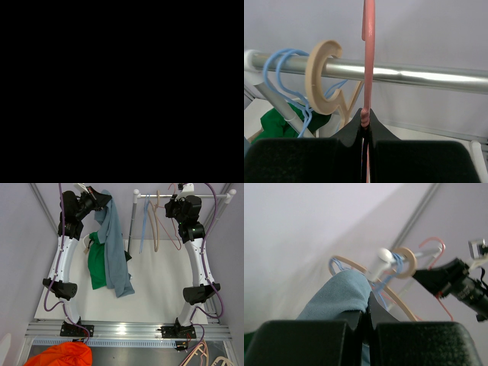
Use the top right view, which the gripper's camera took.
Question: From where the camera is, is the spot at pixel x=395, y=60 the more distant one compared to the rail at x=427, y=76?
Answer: Yes.

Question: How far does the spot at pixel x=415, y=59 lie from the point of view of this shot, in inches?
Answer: 15.5

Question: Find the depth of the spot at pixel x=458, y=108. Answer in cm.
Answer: 49.9

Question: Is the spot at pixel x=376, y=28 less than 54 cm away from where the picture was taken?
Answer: Yes.

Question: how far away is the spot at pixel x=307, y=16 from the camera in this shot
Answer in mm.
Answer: 373

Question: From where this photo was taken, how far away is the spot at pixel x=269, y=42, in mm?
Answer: 479

